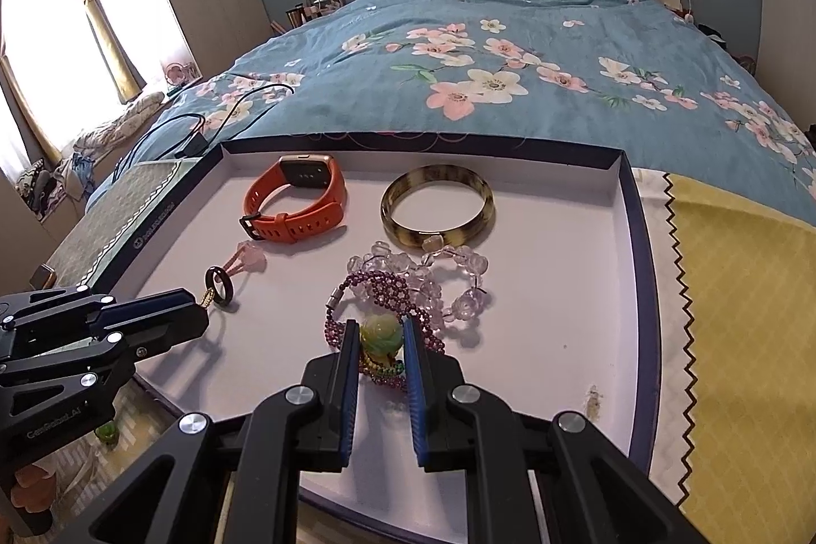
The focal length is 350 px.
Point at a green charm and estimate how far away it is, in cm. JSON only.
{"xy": [382, 331], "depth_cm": 13.3}
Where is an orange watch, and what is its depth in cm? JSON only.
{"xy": [300, 170], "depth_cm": 22.3}
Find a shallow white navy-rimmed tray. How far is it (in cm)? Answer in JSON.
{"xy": [570, 321], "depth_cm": 12.9}
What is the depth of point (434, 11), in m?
0.724
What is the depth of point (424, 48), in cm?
51.7
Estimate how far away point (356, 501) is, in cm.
10.1
